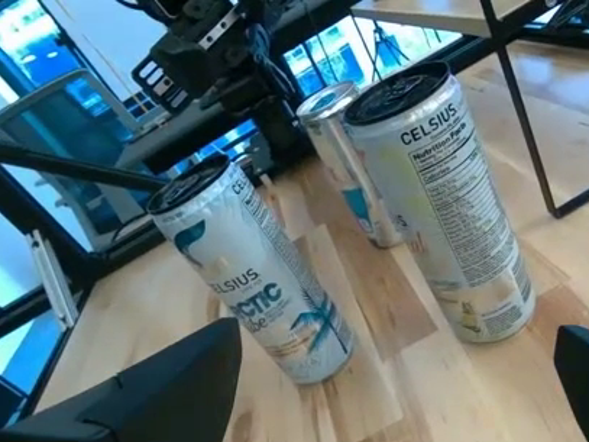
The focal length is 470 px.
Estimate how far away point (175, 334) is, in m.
0.476
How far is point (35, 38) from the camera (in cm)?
249.0
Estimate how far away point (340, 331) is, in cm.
32.4
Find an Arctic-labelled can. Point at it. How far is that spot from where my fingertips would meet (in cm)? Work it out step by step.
Where the fingertips would meet: pixel (410, 343), depth ≈ 10.9 cm
Arctic-labelled can: pixel (255, 276), depth ≈ 26.9 cm
Forward = object depth - fingertip depth = 26.9 - 10.9 = 16.0 cm
Right of the fingertips ≈ -7.3 cm
Down from the fingertips ≈ -1.1 cm
Distance = sqrt(forward^2 + right^2 + down^2) = sqrt(16.0^2 + (-7.3)^2 + (-1.1)^2) = 17.6 cm
